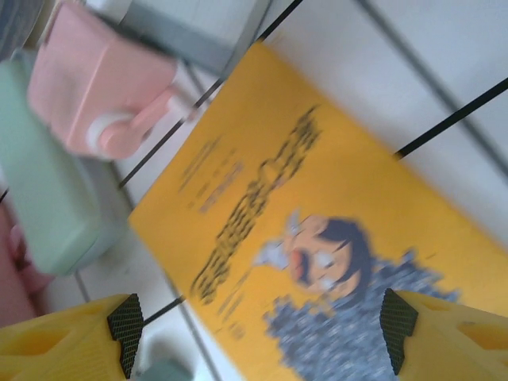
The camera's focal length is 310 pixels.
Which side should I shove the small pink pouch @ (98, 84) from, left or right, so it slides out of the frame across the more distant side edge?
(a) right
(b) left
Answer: b
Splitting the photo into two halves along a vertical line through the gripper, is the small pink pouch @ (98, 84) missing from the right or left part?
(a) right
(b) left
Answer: a
